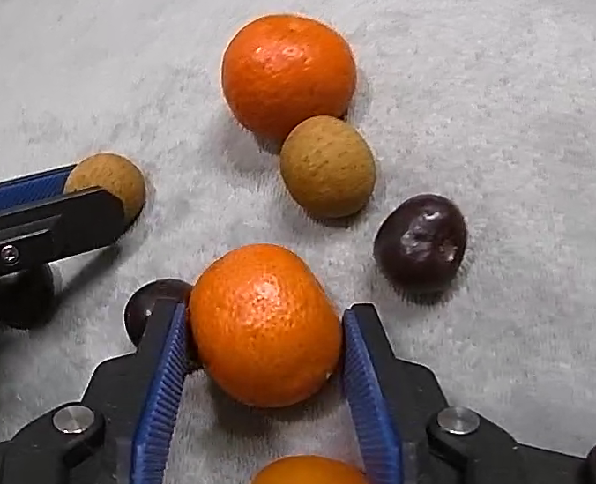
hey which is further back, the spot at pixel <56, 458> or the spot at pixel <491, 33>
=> spot at pixel <491, 33>
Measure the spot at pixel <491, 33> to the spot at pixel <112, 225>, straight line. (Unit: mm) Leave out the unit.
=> 135
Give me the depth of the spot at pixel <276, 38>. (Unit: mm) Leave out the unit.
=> 147
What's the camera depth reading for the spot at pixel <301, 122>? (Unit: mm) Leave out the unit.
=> 146
